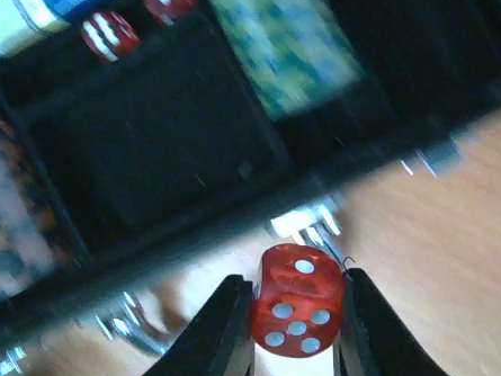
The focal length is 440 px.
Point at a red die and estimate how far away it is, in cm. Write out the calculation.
Pixel: (296, 311)
Edges: (289, 356), (307, 247)
Size in the image = √((307 − 289)² + (356 − 247)²) = 110 px
True size ≈ 2.1 cm
Depth = focal length × true size / size in the image = 440 × 2.1 / 110 = 8.4 cm
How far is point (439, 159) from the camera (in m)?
0.16
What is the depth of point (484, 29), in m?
0.16
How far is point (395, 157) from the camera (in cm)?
15.3
